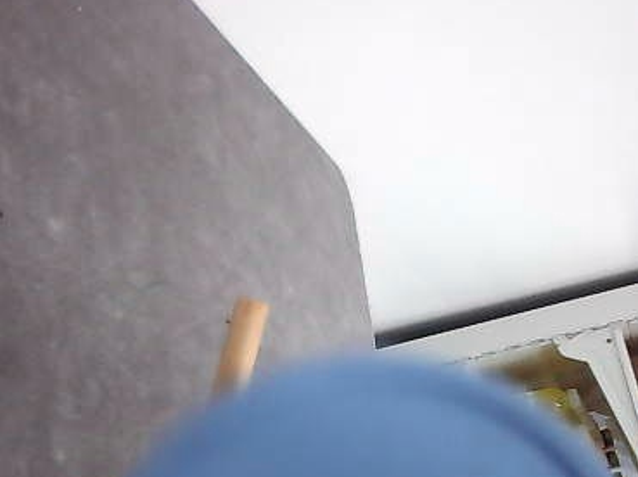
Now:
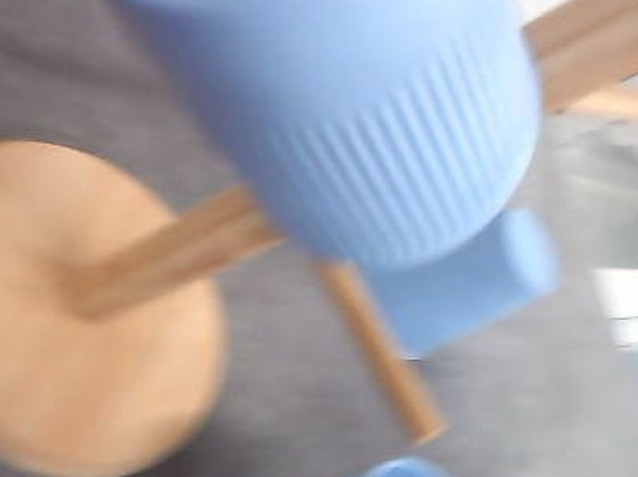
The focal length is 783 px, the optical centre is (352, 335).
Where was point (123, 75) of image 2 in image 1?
out of view
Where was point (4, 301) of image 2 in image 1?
out of view
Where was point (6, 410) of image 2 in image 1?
out of view
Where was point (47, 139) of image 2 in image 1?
out of view
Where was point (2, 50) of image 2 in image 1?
out of view
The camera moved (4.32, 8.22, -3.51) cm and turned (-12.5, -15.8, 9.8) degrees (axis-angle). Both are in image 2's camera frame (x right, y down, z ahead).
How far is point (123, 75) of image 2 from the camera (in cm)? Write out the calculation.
Match in image 1: out of view, so can't triangulate
Depth ≈ 41.4 cm
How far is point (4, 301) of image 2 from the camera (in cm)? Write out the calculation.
Match in image 1: out of view, so can't triangulate
Depth ≈ 31.2 cm
